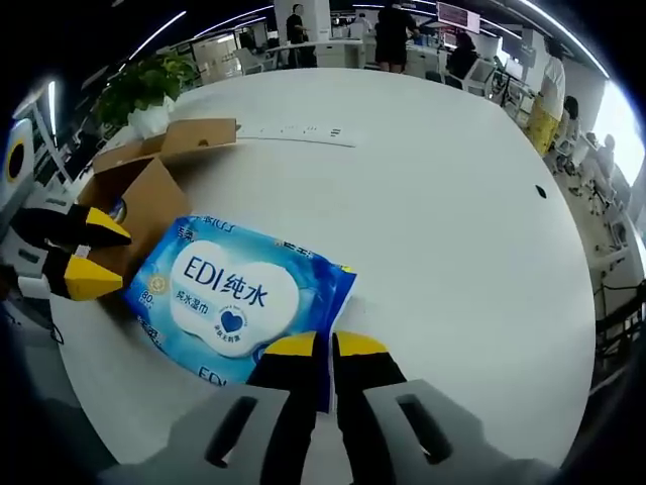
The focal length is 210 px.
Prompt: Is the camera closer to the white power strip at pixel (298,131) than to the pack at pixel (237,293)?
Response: Nope

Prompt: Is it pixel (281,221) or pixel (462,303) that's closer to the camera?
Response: Pixel (462,303)

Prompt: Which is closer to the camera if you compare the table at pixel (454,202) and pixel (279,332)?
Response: Pixel (279,332)

